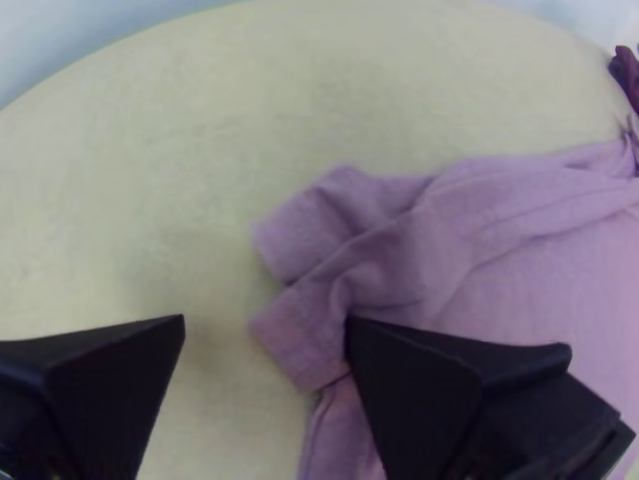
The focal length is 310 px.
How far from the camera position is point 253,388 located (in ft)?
0.363

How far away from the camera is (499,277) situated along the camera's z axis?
0.440 ft

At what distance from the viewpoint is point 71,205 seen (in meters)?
0.127

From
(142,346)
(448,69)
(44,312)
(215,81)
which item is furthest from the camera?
(448,69)

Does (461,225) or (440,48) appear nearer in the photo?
(461,225)

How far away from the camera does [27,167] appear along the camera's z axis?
0.434ft

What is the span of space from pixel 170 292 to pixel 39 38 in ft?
0.900

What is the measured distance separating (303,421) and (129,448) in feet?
0.229

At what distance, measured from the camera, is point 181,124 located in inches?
5.80

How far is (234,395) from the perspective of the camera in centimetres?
10.9

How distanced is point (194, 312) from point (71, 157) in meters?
0.129

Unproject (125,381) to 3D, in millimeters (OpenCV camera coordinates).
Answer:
(-47, 36, 59)

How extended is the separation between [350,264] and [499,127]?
0.487 ft

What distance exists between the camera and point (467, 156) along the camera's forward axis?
0.156 metres

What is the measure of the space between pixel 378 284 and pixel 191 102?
140 mm

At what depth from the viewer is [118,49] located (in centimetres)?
17.0

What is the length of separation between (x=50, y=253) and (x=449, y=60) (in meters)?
0.290

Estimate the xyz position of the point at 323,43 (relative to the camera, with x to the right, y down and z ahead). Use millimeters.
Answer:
(9, -132, 177)

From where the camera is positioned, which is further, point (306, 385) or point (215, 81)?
point (215, 81)

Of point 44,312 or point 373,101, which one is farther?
point 373,101

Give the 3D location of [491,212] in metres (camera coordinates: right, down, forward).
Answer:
(0.076, -0.012, 0.119)

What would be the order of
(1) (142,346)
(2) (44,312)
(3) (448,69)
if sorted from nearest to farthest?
(1) (142,346) → (2) (44,312) → (3) (448,69)

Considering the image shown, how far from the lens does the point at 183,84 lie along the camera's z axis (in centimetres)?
15.7
